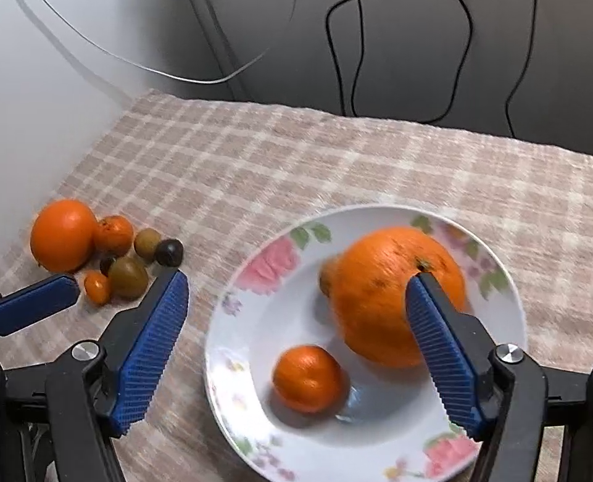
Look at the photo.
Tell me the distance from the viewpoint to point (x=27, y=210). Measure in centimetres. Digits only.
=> 40.6
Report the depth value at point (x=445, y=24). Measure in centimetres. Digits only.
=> 34.1
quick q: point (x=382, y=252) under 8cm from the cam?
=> Nope.
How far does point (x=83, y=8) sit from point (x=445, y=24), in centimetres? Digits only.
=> 45.1
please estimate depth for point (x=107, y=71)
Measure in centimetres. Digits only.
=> 44.0
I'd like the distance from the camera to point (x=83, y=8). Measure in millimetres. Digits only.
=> 367
